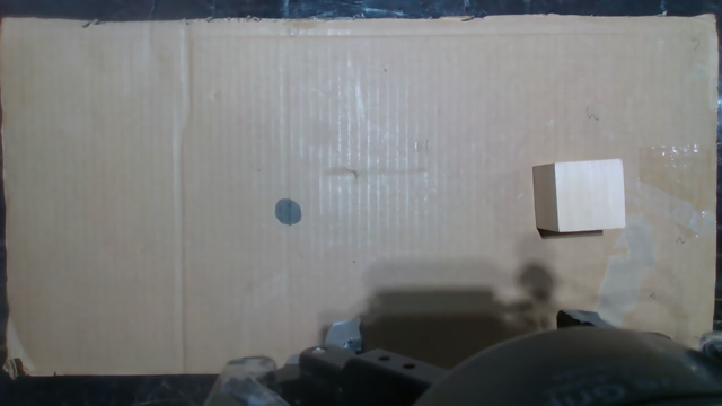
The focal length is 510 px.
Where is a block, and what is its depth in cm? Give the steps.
Location: (578, 186)
Edge pixels: (577, 161), (581, 230)
Size in the image = √((581 - 577)² + (230 - 161)²) = 69 px
True size ≈ 5.0 cm
Distance = focal length × true size / size in the image = 510 × 5.0 / 69 = 37.0 cm
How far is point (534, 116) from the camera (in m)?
0.417
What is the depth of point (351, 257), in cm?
41.8
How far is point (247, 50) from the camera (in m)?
0.416
